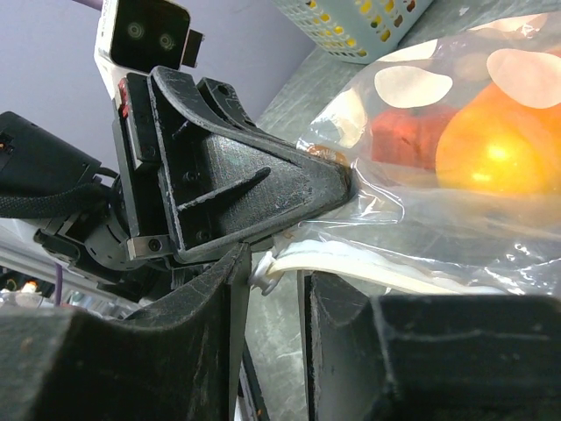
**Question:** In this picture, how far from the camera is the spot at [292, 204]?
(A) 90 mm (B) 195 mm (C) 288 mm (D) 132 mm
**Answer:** (D)

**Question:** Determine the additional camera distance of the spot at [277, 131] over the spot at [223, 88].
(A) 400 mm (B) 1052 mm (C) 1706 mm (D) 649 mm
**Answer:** (A)

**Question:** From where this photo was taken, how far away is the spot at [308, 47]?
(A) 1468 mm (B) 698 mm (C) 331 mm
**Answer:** (B)

